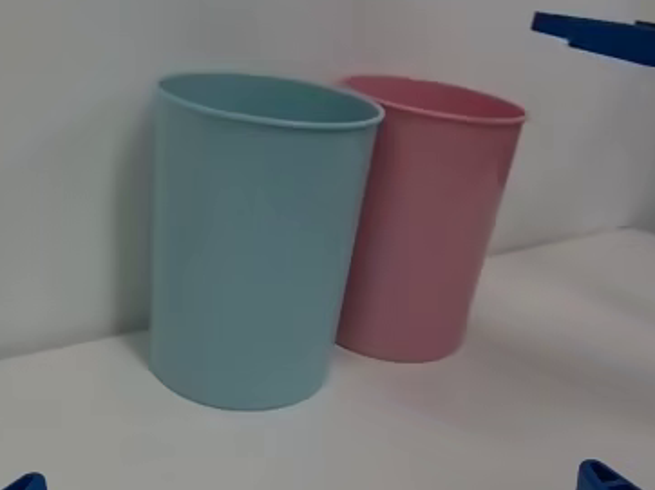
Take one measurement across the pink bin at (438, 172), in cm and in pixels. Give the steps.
Real size ≈ 25.3 cm
Edges: (427, 359), (435, 83)
Apparent size = sqrt((435 - 427)^2 + (359 - 83)^2) = 276 px
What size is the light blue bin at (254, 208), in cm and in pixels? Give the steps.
Real size ≈ 26.3 cm
Edges: (210, 403), (275, 79)
Apparent size = sqrt((275 - 210)^2 + (403 - 79)^2) = 330 px
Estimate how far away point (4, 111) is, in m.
0.485
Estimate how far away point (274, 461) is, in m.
0.467
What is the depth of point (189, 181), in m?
0.459
